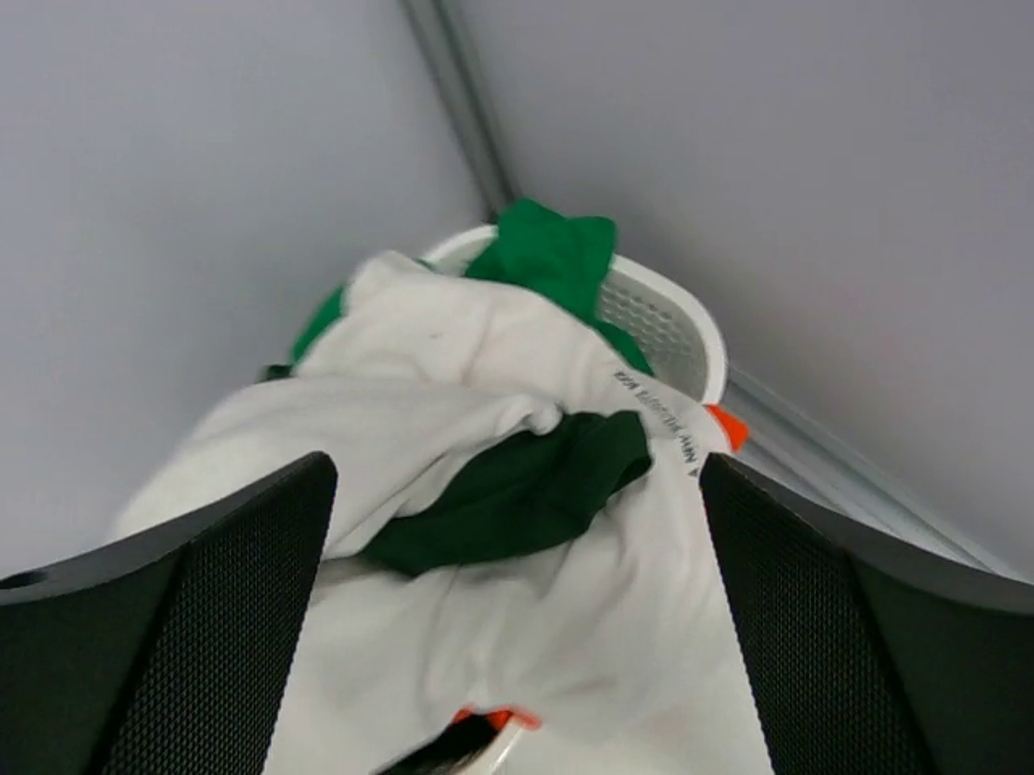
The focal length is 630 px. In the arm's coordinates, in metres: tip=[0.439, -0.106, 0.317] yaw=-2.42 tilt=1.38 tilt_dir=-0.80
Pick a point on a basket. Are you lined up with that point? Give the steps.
Basket: pixel (671, 335)
Spot straight below the gripper: (616, 593)
Gap right in the image ≈ 0.042 m
Gap up in the image ≈ 0.184 m
Image right, in the arm's axes = (cos(yaw), sin(yaw)) = (cos(-2.42), sin(-2.42)) = (-0.751, -0.661)
Image up, in the arm's axes = (-sin(yaw), cos(yaw)) = (0.661, -0.751)
Move = gap right × image right + gap up × image up = 0.042 × (-0.751, -0.661) + 0.184 × (0.661, -0.751) = (0.090, -0.166) m
New position = tip + move = (0.439, -0.106) + (0.090, -0.166) = (0.529, -0.272) m
Distance to move = √(0.090² + (-0.166)²) = 0.189 m
Lined up (within 0.02 m)? 0.189 ≥ 0.02, so no
